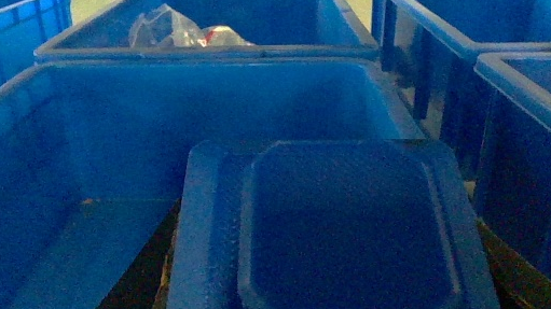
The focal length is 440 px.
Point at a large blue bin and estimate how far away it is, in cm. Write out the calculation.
Position in the image: (315, 243)
Edge pixels: (177, 243), (480, 243)
Size in pixels = 480 - 177 = 303 px
True size ~ 4.7 cm
Distance from the camera = focal length * true size / size in pixels = 440 * 4.7 / 303 = 6.8 cm
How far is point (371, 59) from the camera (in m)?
0.418
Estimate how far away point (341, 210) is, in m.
0.067
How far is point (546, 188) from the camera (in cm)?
31.1
